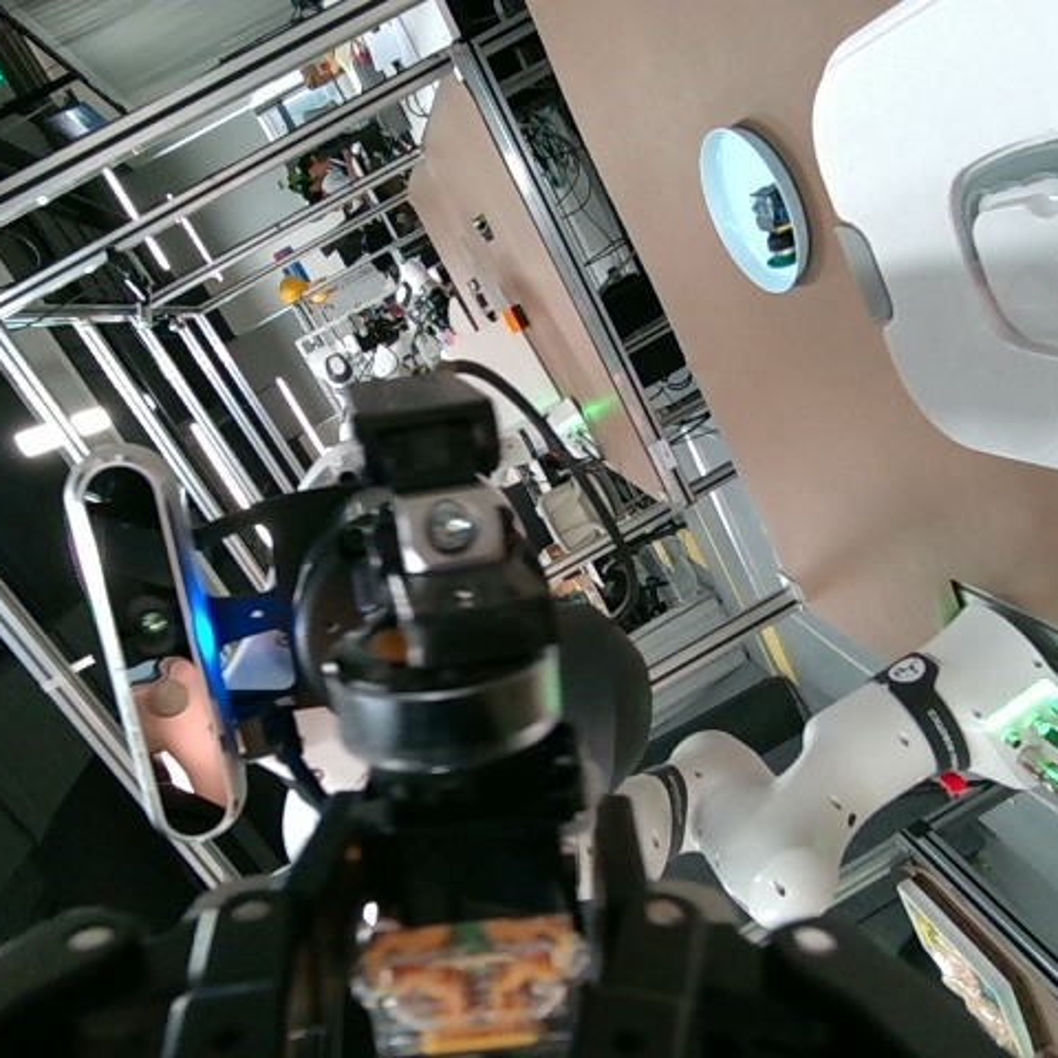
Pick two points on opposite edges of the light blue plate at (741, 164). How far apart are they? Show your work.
Actual size ≈ 17.6 cm
Edge pixels: (725, 128), (786, 289)
Size in the image = sqrt((786 - 725)^2 + (289 - 128)^2) = 172 px
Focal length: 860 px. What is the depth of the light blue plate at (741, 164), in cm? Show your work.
Distance from the camera = focal length * actual size / size in the image = 860 * 17.6 / 172 = 88.0 cm
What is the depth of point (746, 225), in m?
0.93
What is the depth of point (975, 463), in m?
0.80
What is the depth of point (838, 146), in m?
0.46
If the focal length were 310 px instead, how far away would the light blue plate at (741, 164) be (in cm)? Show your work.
Distance from the camera = focal length * actual size / size in the image = 310 * 17.6 / 172 = 31.7 cm
